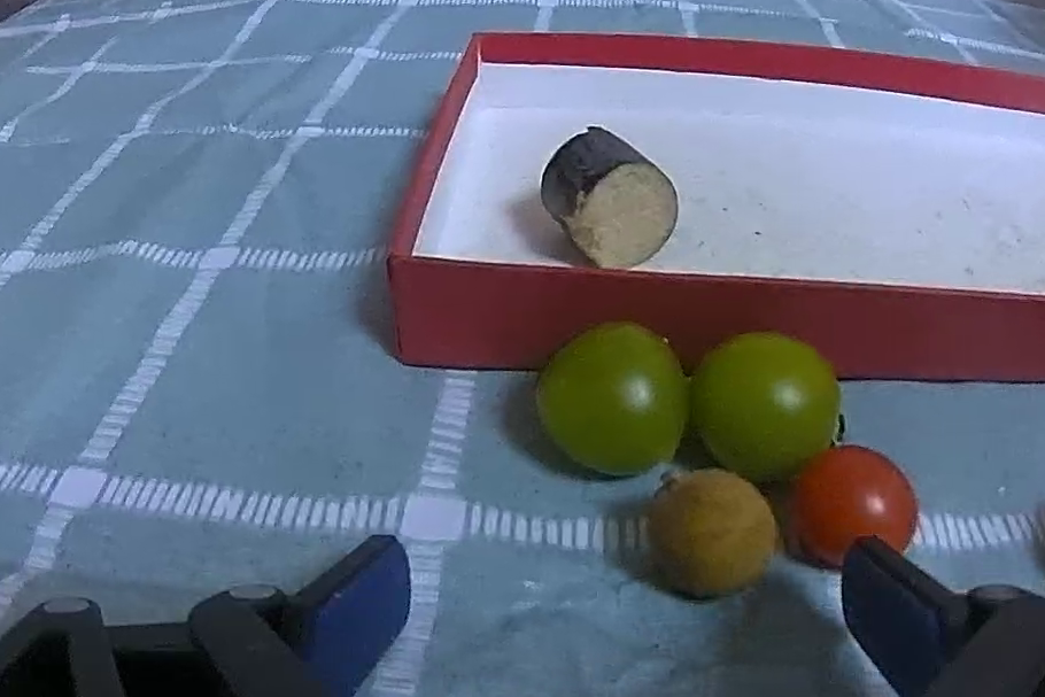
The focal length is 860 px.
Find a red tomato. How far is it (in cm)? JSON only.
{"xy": [853, 494], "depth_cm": 16.9}
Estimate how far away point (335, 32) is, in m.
0.445
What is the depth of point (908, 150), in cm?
35.3
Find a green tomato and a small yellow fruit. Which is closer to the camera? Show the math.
Green tomato: pixel (610, 395), depth ≈ 18.1 cm
Small yellow fruit: pixel (712, 529), depth ≈ 15.8 cm
Comparison: 15.8 < 18.1
Closer: small yellow fruit
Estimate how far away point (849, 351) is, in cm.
22.0
